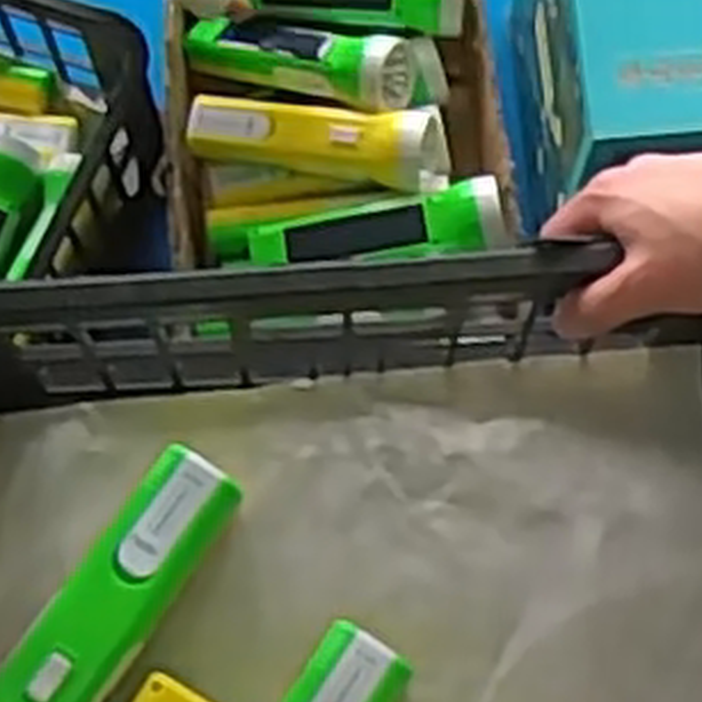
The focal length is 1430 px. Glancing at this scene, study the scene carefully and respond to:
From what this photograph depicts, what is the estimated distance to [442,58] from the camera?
1008mm

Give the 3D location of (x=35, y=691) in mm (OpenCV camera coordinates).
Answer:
(-129, 139, 612)

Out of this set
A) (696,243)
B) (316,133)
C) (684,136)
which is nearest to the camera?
(696,243)

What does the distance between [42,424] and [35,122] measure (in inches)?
14.24

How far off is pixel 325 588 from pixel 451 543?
61 millimetres

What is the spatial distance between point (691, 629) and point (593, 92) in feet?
0.92

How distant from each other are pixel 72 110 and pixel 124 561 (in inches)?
18.26

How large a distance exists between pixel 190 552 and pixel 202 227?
35.5cm

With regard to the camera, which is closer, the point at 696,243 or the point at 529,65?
the point at 696,243

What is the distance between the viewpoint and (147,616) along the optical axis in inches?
24.93

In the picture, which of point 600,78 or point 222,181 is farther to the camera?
point 222,181

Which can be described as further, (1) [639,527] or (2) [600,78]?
(2) [600,78]

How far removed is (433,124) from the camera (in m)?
0.93

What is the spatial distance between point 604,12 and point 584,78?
0.04m

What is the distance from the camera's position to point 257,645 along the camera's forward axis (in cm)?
64.9

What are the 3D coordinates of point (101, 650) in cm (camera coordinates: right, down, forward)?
(-10.5, 12.6, 62.5)

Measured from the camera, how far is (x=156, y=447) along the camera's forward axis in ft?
2.23

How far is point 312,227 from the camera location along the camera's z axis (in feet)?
3.03

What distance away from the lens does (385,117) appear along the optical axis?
928mm

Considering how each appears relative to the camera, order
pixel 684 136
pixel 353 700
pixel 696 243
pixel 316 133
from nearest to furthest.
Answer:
pixel 696 243 < pixel 353 700 < pixel 684 136 < pixel 316 133

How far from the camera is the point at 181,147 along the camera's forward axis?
964 mm

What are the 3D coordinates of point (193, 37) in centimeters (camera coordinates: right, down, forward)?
(-11.1, -22.0, 99.3)

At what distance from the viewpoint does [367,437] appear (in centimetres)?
67.9
